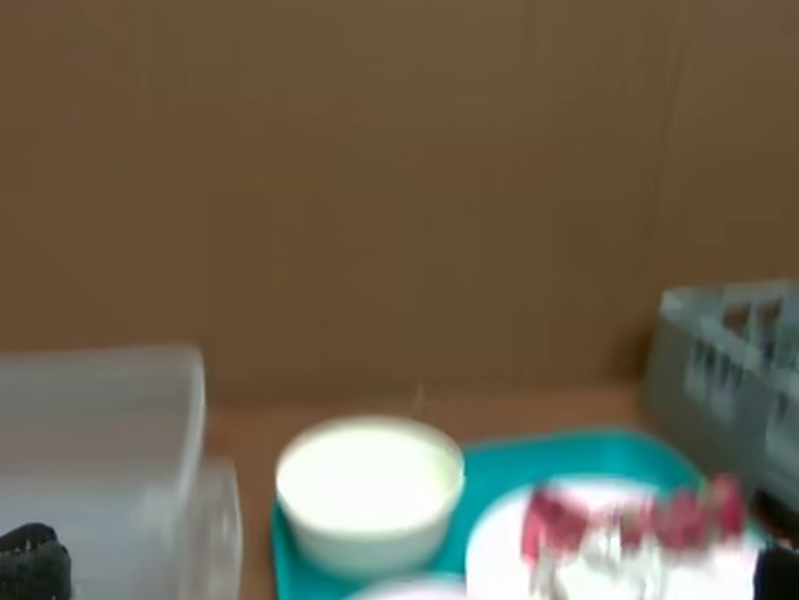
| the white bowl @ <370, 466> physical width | 0.11 metres |
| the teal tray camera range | 0.55 metres |
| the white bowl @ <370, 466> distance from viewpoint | 0.49 metres |
